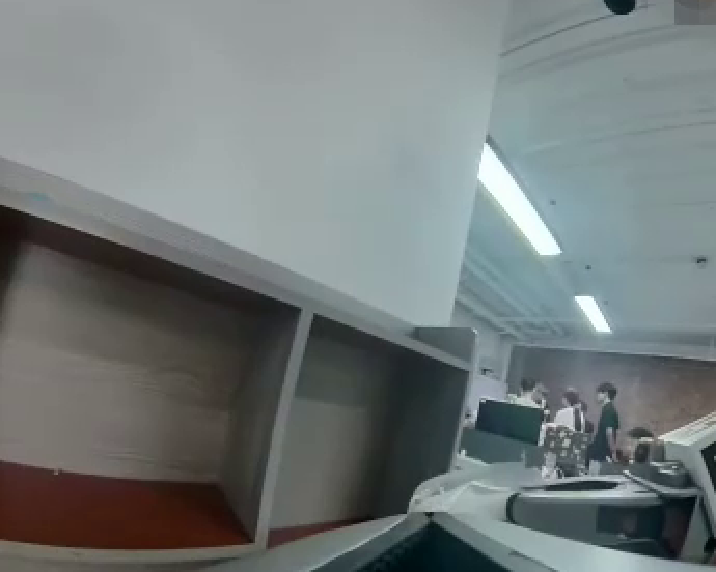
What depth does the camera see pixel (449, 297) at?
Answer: 1.9 feet
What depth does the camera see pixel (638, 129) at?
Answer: 4.4 feet
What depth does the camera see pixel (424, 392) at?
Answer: 1.5 feet
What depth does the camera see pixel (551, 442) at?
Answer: 6.1 feet
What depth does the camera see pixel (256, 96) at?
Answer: 1.3 feet
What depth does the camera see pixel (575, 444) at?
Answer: 5.9 feet
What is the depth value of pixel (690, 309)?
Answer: 8.3 feet
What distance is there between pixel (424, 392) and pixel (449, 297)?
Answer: 0.7 feet
